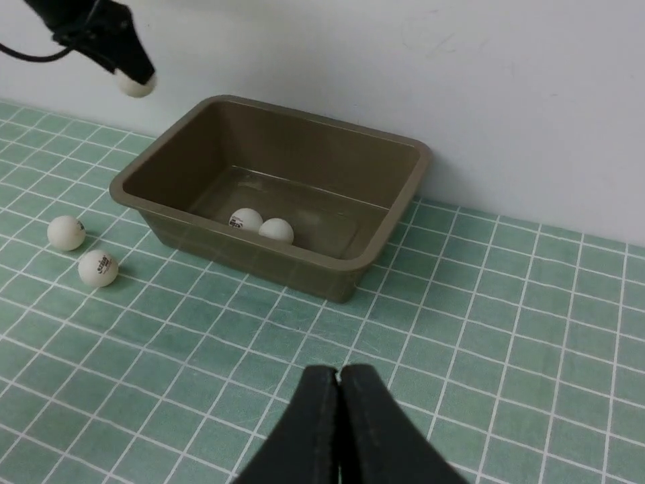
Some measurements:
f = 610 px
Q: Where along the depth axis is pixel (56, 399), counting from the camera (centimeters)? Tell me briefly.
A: The z-distance from the camera to pixel (56, 399) is 57.5 centimeters.
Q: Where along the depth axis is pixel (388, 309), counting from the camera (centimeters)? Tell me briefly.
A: The z-distance from the camera to pixel (388, 309) is 64.3 centimeters.
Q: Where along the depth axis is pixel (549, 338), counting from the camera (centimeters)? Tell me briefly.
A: The z-distance from the camera to pixel (549, 338) is 60.9 centimeters.
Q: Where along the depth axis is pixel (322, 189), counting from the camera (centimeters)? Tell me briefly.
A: The z-distance from the camera to pixel (322, 189) is 78.9 centimeters.
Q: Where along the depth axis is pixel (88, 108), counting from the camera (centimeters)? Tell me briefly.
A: The z-distance from the camera to pixel (88, 108) is 90.8 centimeters.
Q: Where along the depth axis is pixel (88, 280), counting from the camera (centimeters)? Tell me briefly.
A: The z-distance from the camera to pixel (88, 280) is 65.8 centimeters.
